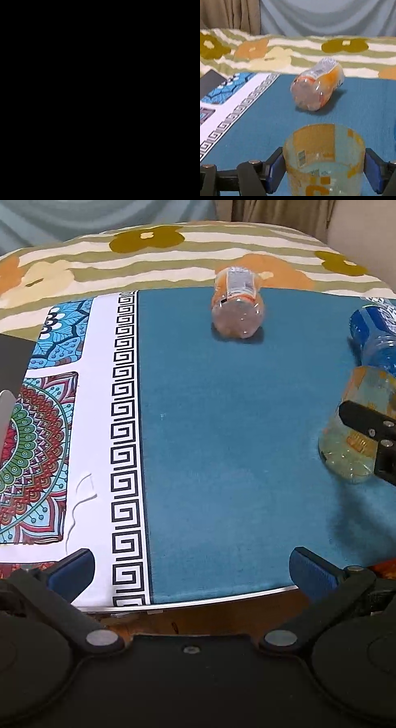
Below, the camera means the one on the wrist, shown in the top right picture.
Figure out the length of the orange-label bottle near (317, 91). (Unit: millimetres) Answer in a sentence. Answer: That's around 101 mm.
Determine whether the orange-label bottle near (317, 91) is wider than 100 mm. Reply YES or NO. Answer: NO
